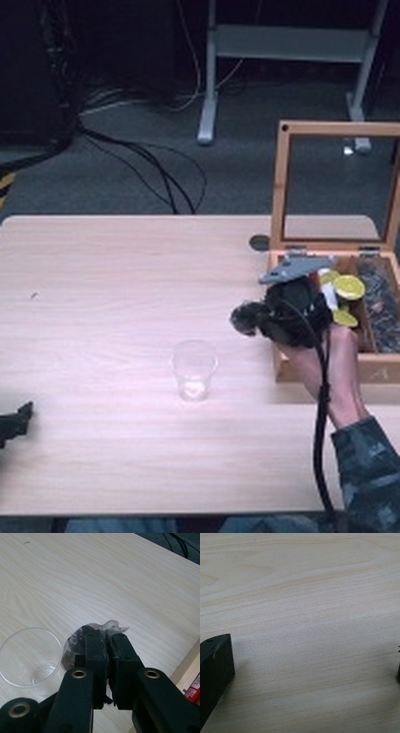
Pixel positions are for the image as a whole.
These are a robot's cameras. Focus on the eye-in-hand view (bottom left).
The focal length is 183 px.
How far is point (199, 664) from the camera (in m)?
0.21
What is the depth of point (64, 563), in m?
0.41
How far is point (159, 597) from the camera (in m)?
0.36
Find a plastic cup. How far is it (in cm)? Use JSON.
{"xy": [29, 657], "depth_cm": 25.4}
